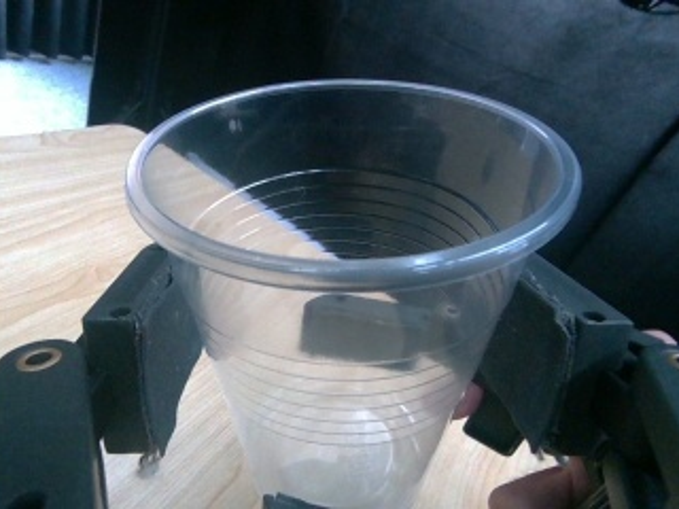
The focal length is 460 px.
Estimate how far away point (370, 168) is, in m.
0.133
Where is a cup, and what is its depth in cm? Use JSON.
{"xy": [349, 202], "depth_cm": 14.1}
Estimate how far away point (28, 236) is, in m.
0.315
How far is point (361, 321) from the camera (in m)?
0.068
